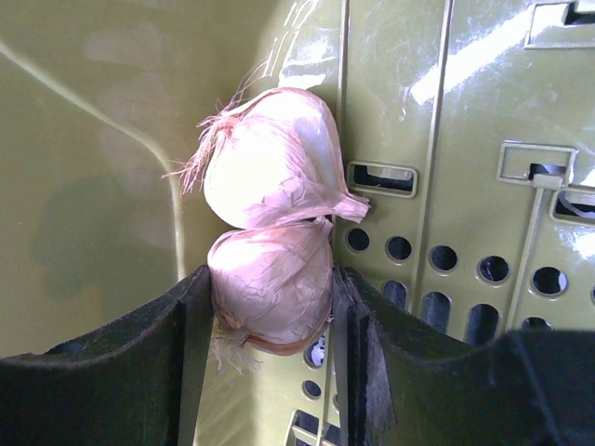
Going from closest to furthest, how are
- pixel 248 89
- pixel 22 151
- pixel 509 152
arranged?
pixel 22 151, pixel 509 152, pixel 248 89

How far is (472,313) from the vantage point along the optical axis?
13.9 cm

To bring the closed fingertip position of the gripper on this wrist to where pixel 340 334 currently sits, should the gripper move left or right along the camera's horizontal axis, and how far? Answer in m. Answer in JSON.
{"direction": "right", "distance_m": 0.022}

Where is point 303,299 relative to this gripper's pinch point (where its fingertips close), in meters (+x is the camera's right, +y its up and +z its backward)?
(0.011, -0.006, 0.019)

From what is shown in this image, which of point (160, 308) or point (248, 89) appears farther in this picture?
point (248, 89)

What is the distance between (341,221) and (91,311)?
89 mm

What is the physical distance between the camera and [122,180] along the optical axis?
4.63 inches

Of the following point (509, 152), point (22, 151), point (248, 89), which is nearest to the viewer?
point (22, 151)

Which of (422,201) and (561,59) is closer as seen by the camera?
(561,59)

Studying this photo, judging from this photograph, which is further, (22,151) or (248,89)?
(248,89)

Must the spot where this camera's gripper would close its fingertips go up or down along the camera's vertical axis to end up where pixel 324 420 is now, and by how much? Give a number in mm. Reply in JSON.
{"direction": "down", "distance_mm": 72}

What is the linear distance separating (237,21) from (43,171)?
71mm

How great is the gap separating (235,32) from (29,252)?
0.286 feet

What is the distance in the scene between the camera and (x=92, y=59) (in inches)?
3.84

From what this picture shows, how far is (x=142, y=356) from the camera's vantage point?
71 millimetres

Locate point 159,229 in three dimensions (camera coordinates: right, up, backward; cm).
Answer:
(-4.6, -0.2, -13.3)

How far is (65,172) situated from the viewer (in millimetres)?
103

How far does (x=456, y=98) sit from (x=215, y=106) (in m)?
0.08

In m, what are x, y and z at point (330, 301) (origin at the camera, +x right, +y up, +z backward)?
(0.011, -0.027, -0.139)

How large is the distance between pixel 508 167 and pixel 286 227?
6.9 cm

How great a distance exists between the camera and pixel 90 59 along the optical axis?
3.83 inches

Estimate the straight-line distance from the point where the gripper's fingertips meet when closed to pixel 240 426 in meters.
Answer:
0.10

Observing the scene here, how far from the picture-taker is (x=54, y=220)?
0.10 metres

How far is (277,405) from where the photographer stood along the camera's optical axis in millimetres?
196

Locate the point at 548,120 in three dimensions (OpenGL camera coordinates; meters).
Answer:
(0.069, 0.028, -0.110)

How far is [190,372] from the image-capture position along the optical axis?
0.10 meters

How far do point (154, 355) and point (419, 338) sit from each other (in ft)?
0.17
